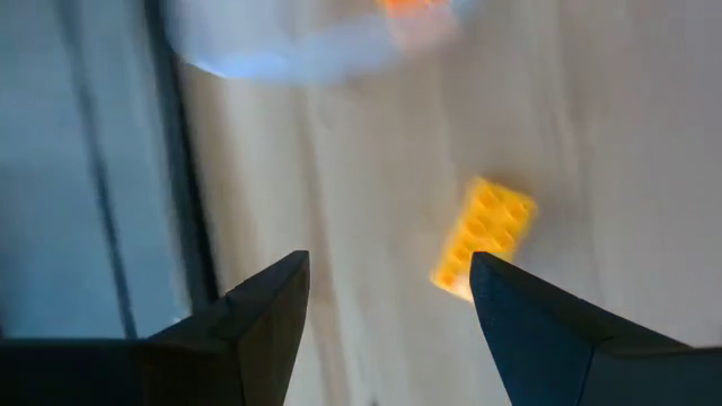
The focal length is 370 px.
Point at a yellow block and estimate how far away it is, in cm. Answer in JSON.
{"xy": [500, 210], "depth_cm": 19.3}
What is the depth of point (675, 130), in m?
0.179
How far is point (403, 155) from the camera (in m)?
0.225
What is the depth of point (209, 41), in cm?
26.2
